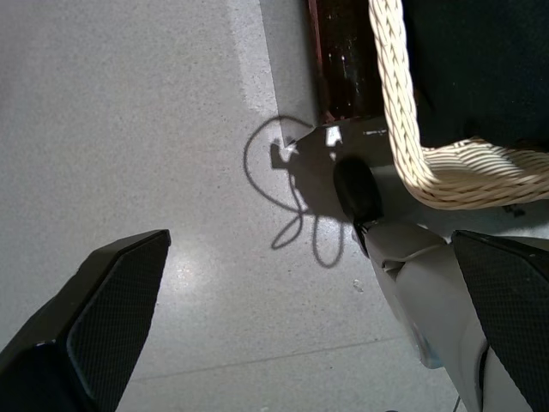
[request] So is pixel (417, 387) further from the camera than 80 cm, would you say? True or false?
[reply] False.
